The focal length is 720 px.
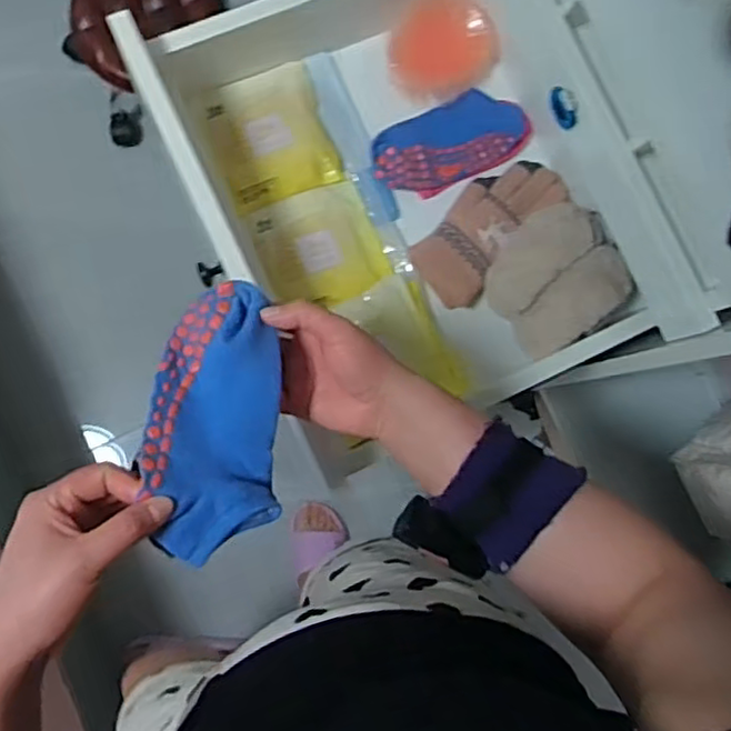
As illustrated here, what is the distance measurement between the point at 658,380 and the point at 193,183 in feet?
2.280

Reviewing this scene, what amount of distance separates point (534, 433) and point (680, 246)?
80.4 cm

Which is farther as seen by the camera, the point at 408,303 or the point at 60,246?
the point at 60,246

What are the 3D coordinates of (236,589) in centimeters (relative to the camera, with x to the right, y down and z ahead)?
(-25.9, 44.8, 144.8)

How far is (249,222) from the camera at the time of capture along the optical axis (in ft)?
2.553

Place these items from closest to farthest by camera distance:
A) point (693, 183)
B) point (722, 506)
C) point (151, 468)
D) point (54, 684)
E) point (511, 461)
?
point (151, 468)
point (511, 461)
point (693, 183)
point (722, 506)
point (54, 684)

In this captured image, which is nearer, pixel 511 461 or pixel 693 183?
pixel 511 461

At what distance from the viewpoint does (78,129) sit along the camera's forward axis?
156.7 centimetres

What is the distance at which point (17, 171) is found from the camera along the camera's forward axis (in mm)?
1561

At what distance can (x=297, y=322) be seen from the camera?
0.491 meters

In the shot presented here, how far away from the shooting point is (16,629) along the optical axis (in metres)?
0.383

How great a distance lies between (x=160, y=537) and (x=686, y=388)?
0.792m

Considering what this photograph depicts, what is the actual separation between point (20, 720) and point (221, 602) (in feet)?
3.631

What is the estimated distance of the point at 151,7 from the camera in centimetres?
133.9

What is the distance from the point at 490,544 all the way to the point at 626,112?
1.305 ft

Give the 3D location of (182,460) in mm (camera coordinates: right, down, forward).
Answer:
(-113, 59, 448)

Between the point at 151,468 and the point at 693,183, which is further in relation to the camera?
the point at 693,183

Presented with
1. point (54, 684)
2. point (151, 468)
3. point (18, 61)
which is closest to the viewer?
point (151, 468)

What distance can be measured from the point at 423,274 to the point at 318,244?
12.2cm

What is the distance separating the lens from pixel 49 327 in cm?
163.9

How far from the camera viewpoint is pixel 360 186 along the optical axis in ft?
2.690

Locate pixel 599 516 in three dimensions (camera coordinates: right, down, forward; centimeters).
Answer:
(15.0, 9.6, 46.4)

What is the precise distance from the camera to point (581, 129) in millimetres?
675
